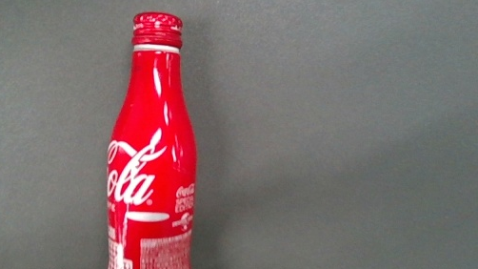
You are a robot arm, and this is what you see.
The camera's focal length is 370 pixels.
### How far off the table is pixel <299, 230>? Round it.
Approx. 0 cm

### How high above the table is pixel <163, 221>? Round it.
Approx. 5 cm

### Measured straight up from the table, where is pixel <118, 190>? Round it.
Approx. 5 cm

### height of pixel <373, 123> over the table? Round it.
Approx. 0 cm

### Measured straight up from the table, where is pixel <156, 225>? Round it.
Approx. 5 cm

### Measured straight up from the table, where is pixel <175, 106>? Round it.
Approx. 4 cm

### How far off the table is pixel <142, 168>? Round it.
Approx. 5 cm

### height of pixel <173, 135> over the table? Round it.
Approx. 4 cm

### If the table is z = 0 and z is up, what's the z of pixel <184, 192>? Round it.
Approx. 4 cm

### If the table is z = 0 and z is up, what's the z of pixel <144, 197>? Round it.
Approx. 5 cm

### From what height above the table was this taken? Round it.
Approx. 24 cm

